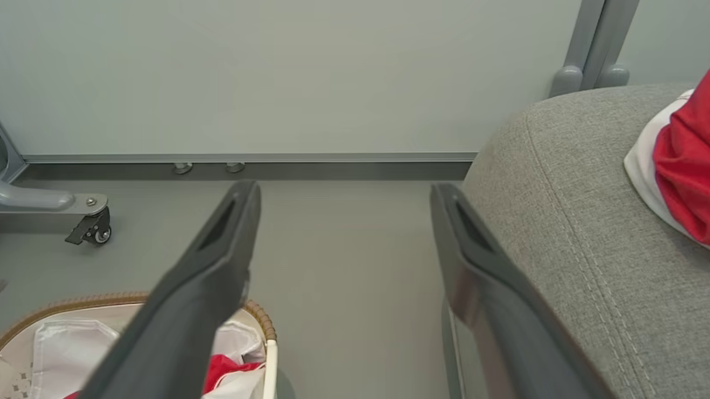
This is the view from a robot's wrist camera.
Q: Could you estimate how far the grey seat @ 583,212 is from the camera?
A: 27.9 cm, roughly.
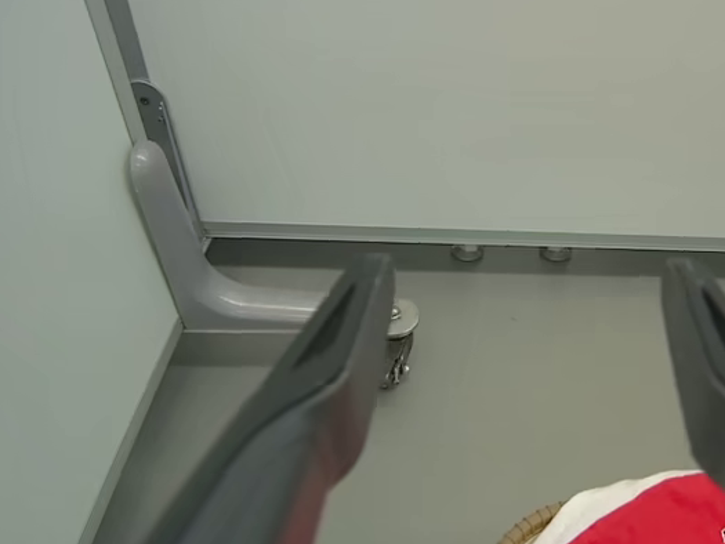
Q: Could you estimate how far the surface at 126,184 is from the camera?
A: 53.1 cm, roughly.
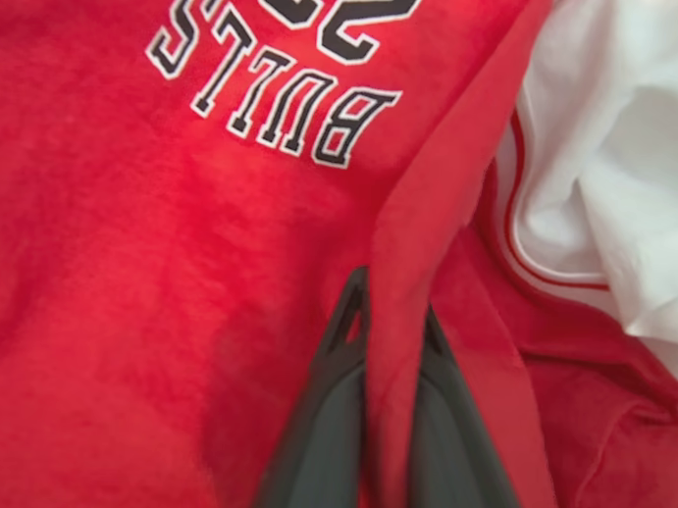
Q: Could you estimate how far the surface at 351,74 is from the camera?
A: 11.6 cm, roughly.
